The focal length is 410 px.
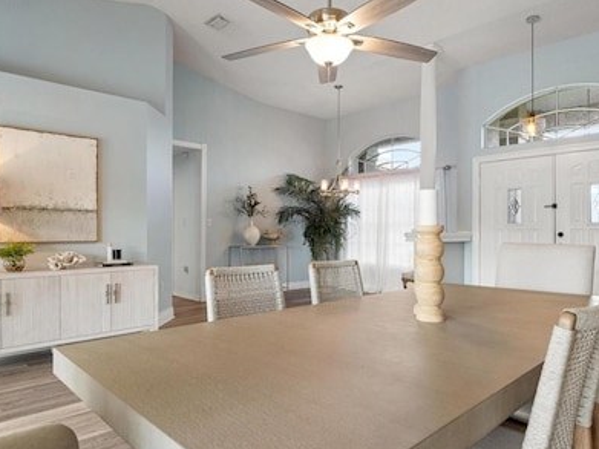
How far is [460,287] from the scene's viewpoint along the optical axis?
230 cm

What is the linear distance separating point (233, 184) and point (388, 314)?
5205 millimetres

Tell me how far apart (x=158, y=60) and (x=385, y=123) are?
12.8ft

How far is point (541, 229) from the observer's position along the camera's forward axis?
186 inches

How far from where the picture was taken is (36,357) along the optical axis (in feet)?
11.3

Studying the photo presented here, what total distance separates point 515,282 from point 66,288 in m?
3.30

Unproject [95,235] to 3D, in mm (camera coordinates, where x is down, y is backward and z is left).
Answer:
(101, -3900, 1911)

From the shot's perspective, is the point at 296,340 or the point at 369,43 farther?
the point at 369,43

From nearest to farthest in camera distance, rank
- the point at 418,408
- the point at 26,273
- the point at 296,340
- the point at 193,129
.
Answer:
the point at 418,408 → the point at 296,340 → the point at 26,273 → the point at 193,129

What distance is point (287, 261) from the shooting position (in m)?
7.22

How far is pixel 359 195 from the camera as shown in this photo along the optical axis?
7300 mm

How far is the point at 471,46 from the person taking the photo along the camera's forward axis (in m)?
4.73

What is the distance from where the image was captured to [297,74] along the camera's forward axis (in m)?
5.69

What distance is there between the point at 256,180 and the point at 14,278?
13.5ft

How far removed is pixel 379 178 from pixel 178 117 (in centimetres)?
336

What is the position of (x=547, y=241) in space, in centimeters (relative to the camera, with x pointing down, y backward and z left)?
(19, -461, -286)

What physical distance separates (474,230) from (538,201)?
861 mm

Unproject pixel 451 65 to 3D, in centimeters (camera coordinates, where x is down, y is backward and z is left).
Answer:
(-206, -524, -197)

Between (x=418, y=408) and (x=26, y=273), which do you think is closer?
(x=418, y=408)

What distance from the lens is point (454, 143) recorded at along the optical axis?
18.3 feet

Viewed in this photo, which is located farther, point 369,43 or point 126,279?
point 126,279

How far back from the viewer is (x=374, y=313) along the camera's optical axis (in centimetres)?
159

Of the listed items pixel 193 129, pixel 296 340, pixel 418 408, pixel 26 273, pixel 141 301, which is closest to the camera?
pixel 418 408
